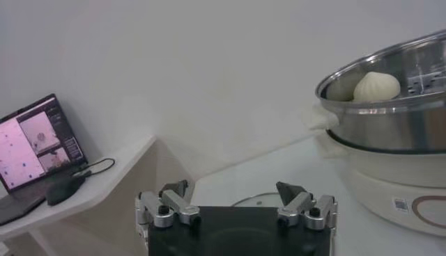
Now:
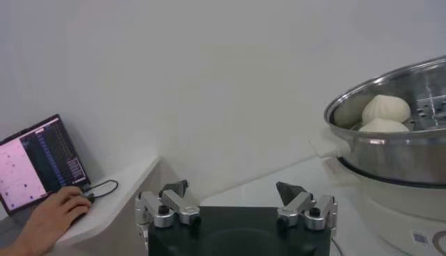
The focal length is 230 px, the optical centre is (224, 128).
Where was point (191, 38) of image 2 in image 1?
[187, 17]
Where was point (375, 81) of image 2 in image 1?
[367, 59]
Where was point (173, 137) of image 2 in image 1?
[169, 117]
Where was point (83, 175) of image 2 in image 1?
[81, 154]
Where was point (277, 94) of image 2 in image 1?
[272, 74]
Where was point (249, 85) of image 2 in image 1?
[244, 65]
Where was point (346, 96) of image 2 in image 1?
[339, 73]
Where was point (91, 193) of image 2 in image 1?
[89, 170]
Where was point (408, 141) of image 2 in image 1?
[393, 109]
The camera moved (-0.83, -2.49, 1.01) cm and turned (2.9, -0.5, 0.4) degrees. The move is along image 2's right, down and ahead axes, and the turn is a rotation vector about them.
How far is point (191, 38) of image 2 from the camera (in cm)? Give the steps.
In image 1: (187, 17)
Lens distortion: small
Corrected for the turn = (187, 17) rotated by (-2.9, 0.5, -0.4) degrees = (189, 31)
Shift in y = 31 - 38 = -7 px, too small to triangulate
Depth ≈ 66.0 cm
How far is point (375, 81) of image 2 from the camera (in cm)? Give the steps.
In image 1: (367, 59)
Lens distortion: small
Corrected for the turn = (367, 59) rotated by (-2.9, 0.5, -0.4) degrees = (367, 70)
Shift in y = 70 - 81 = -11 px
Pixels from centre = 70 - 128 = -58 px
Depth = (focal length × move down - pixels from centre × move ahead) / shift = (230 × (-2.49) - (-58) × 1.01) / (-11) = (-572.7 - (-58.58)) / (-11) = -514.12 / (-11) = 46.7 cm
